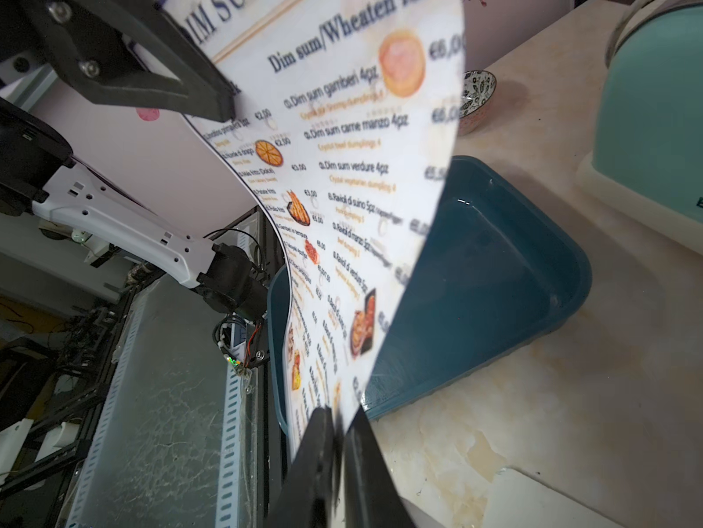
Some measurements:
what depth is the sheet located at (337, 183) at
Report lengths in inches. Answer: I'd estimate 4.4 in.
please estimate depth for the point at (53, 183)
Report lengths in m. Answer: Roughly 0.304 m from the viewpoint.
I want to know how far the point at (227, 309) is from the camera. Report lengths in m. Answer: 0.440 m or so.
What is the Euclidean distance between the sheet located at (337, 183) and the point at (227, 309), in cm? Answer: It's about 38.6 cm.
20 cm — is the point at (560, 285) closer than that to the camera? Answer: Nope.
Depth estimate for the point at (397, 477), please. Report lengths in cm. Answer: Somewhere near 32.3 cm.
